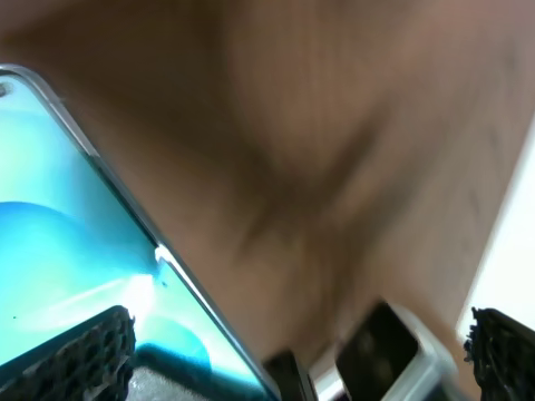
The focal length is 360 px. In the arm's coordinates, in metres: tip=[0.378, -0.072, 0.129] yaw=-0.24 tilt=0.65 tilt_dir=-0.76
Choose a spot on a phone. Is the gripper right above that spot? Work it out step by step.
Phone: pixel (57, 252)
Where the gripper would land: (146, 106)
Error right in the image ≈ -0.049 m
Error up in the image ≈ 0.003 m
Image right, in the arm's axes = (cos(yaw), sin(yaw)) = (cos(-0.24), sin(-0.24)) = (0.971, -0.238)
Image up, in the arm's axes = (-sin(yaw), cos(yaw)) = (0.238, 0.971)
Move = error right × image right + error up × image up = -0.049 × (0.971, -0.238) + 0.003 × (0.238, 0.971) = (-0.047, 0.015) m
New position = tip + move = (0.378, -0.072) + (-0.047, 0.015) = (0.331, -0.057) m
Length of the move = √((-0.047)² + 0.015²) = 0.049 m
Lined up (within 0.02 m)? 0.049 ≥ 0.02, so no
